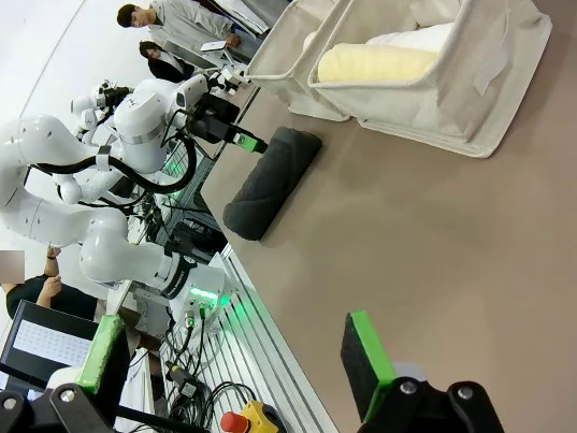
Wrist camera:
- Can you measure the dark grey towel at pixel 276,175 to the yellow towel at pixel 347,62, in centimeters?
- Approx. 25.3 centimeters.
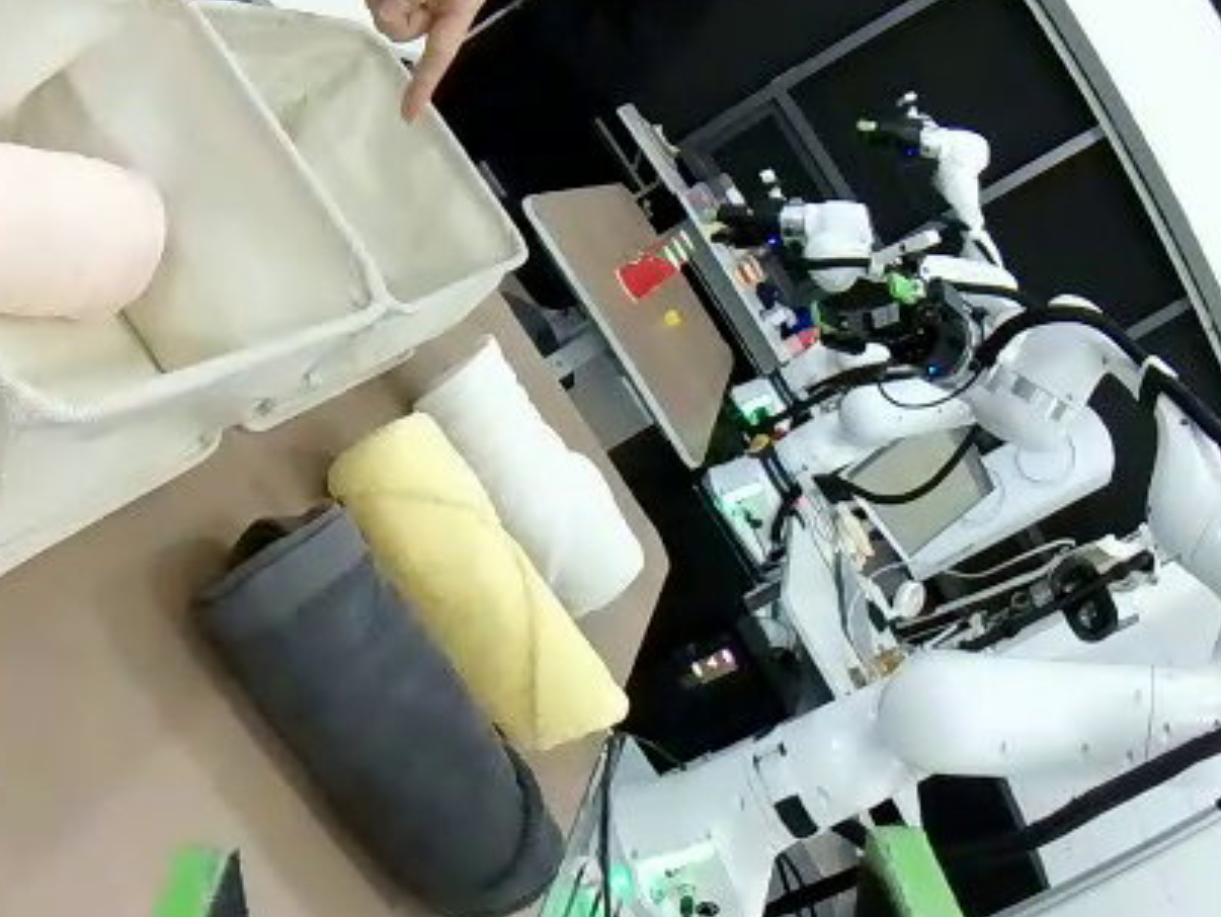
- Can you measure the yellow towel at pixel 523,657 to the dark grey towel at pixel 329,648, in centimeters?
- Approx. 18.1 centimeters.
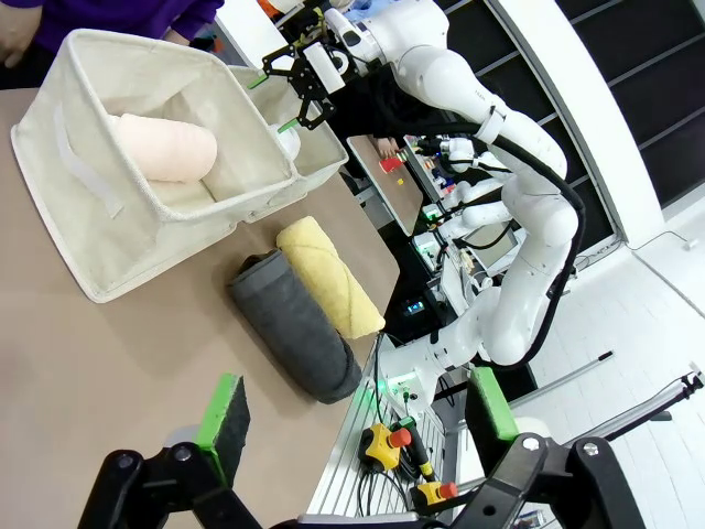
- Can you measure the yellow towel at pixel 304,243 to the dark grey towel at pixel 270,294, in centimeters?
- Approx. 16.5 centimeters.
